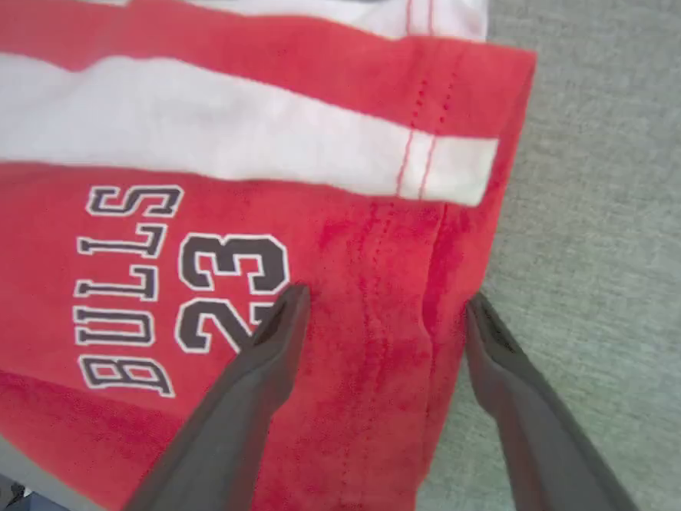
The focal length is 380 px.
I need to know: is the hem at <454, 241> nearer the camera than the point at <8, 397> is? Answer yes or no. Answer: Yes
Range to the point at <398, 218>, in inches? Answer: About 4.0in
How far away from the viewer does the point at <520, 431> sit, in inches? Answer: About 2.6in
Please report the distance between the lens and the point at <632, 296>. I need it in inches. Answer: About 3.4in
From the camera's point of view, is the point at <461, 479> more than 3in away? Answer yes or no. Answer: Yes
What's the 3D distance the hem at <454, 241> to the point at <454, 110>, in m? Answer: About 0.032m
